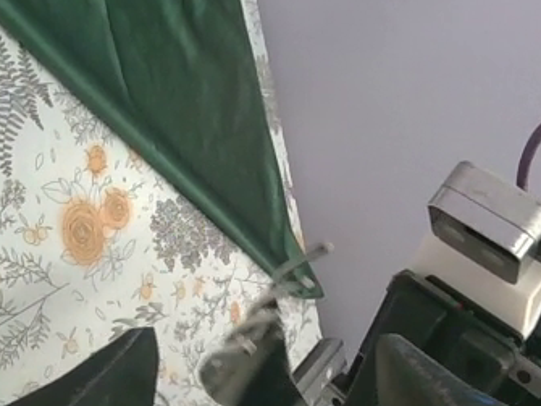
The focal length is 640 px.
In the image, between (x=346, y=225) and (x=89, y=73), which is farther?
(x=346, y=225)

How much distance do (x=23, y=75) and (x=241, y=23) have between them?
325mm

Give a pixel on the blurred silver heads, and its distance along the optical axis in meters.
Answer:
(259,359), 0.134 meters

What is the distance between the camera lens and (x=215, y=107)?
61.7 cm

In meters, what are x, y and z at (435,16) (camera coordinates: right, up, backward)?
(0.180, 0.201, -0.713)

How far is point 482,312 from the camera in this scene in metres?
0.267

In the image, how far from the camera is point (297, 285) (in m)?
0.727

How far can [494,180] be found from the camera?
0.242 metres

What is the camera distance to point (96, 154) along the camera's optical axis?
455mm

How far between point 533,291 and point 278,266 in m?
0.448

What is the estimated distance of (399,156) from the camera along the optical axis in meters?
0.755

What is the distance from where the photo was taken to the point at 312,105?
781 millimetres

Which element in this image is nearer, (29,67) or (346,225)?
(29,67)

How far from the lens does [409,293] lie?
268 mm

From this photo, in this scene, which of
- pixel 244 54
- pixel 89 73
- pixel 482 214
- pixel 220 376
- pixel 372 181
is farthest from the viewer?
pixel 372 181

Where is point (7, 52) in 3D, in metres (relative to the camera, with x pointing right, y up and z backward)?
(-0.160, 0.091, -0.395)

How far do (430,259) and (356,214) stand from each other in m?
0.509

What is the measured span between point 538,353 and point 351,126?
474 millimetres
